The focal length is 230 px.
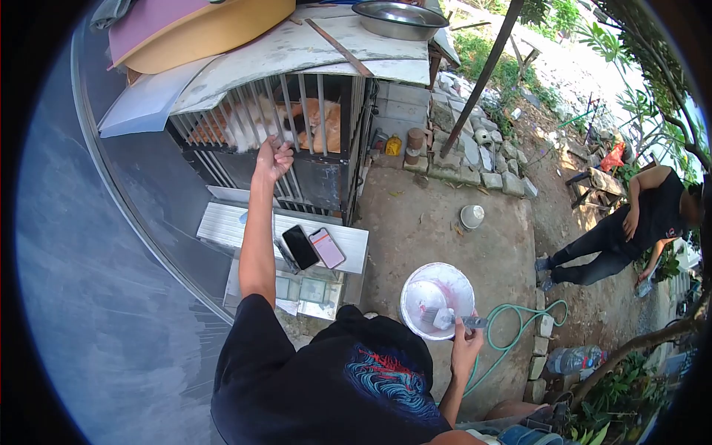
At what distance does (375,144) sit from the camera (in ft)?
5.516

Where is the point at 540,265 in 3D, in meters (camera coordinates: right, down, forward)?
(1.447, 0.332, 1.500)

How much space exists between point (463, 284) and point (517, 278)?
4.624ft

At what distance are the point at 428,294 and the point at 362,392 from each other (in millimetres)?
417

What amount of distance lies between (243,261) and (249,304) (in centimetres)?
10.0

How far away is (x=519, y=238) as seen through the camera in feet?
5.437

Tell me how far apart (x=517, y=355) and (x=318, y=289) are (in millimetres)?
1554

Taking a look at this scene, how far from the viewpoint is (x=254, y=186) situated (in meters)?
0.434

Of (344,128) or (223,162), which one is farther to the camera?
(223,162)

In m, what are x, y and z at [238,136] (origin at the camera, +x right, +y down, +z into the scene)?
(-0.343, -0.237, 0.506)

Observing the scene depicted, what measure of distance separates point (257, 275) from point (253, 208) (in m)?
0.138

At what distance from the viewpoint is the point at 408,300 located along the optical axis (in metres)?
0.592

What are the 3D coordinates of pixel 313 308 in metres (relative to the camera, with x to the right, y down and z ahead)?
(-0.267, 0.405, 1.043)

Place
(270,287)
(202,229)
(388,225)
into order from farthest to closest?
1. (388,225)
2. (202,229)
3. (270,287)

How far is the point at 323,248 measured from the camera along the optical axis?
0.780 meters

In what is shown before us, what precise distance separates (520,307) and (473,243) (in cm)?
65.8

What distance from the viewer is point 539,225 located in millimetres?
1752

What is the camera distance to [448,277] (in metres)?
0.530

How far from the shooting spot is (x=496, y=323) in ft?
4.451

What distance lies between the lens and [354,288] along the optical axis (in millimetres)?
1358

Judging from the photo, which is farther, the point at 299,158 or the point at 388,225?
the point at 388,225

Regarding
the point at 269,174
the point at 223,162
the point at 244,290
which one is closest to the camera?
the point at 244,290

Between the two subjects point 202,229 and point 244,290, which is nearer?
point 244,290
